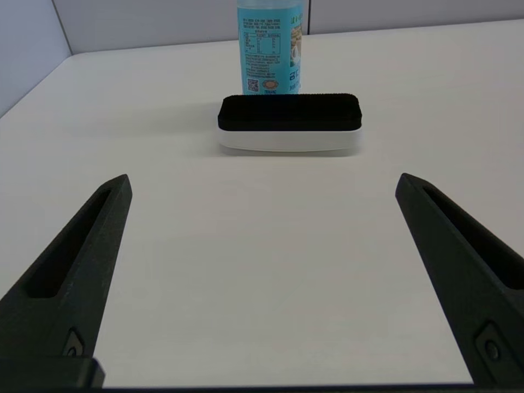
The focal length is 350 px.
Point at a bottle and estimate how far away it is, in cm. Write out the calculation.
Position in the image: (269, 18)
Opposite edges: (239, 47), (301, 47)
Size in the image = 301 - 239 = 62 px
True size: about 5.8 cm
Depth = focal length * true size / size in the image = 350 * 5.8 / 62 = 32.7 cm
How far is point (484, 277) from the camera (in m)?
0.077
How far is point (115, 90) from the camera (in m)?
0.469
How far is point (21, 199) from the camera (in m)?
0.304
